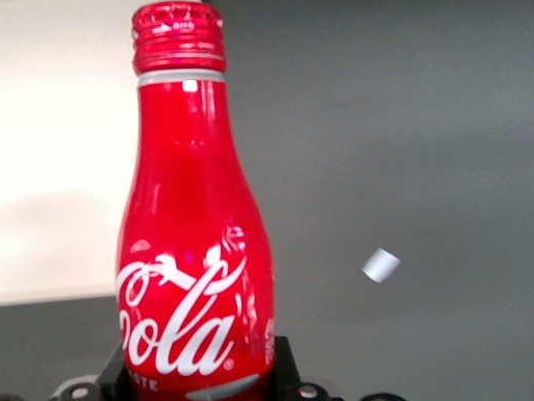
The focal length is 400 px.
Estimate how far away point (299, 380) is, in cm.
11.5
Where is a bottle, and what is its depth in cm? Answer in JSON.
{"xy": [194, 258], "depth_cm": 10.9}
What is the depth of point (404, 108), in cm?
34.0
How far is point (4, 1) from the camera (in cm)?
31.7
